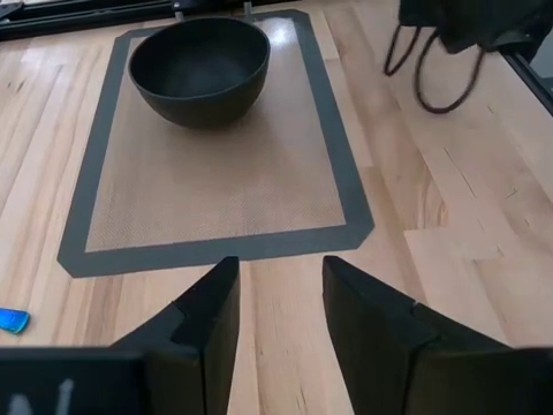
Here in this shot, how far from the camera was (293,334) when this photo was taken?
29.0 cm

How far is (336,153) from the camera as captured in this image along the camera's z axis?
0.40 m

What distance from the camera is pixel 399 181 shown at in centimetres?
37.4

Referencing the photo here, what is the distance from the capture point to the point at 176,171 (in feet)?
1.29

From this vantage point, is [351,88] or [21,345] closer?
[21,345]

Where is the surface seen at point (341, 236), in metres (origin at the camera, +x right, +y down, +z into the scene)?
(0.057, 0.026, 0.339)

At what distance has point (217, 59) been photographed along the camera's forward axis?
0.45 metres

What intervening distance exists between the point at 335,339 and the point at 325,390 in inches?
7.80

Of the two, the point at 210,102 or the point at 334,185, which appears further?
the point at 334,185

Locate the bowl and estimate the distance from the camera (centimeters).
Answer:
(201, 69), 44.9 centimeters

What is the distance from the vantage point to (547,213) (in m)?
0.35

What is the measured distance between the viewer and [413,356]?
0.196ft

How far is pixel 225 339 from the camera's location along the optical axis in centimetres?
7.9

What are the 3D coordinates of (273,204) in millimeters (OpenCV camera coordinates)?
(-4, -3, 362)

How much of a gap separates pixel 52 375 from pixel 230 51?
456 mm

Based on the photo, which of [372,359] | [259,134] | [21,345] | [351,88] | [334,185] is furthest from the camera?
[351,88]

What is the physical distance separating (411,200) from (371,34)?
0.29 meters

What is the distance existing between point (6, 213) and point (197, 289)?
0.39 metres
